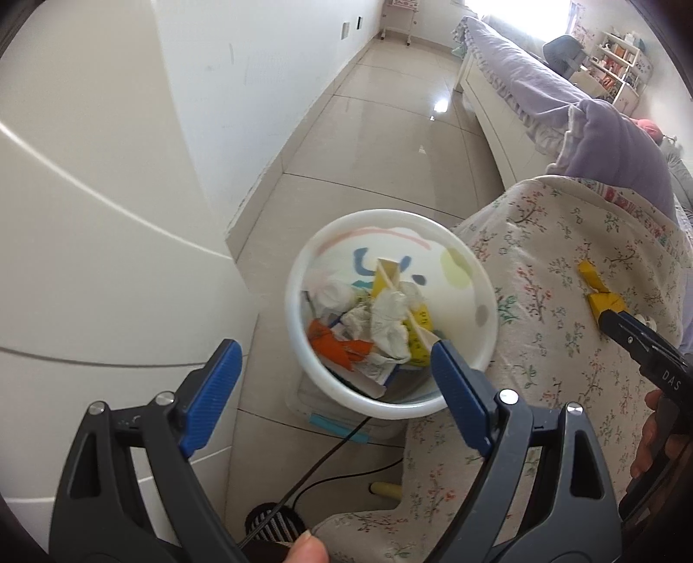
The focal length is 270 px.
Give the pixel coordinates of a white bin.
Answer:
(299, 303)

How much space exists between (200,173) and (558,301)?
50.7 cm

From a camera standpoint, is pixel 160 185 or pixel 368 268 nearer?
pixel 160 185

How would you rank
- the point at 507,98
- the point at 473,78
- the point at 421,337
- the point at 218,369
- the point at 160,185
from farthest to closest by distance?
the point at 473,78 > the point at 507,98 > the point at 421,337 > the point at 160,185 > the point at 218,369

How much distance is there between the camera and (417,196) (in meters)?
0.72

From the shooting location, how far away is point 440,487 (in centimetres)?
15.7

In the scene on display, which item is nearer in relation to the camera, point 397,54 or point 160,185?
point 160,185

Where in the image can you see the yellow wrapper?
(604,300)

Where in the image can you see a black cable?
[322,460]

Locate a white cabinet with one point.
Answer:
(87, 238)

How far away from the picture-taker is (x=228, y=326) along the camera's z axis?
346 millimetres

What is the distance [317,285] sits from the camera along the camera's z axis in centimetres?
28.4

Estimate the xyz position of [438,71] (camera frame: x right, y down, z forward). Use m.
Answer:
(0.757, -1.476, 1.436)

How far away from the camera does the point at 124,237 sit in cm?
12.5

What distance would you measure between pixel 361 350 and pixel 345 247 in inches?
4.10

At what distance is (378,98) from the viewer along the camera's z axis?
102.0 cm

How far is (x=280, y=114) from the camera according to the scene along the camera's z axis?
1.883ft

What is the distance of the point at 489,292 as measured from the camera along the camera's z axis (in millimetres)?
220

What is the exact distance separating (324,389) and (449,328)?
0.559 ft

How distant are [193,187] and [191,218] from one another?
27mm

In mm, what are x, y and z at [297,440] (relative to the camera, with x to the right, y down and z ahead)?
(-68, 299, 404)
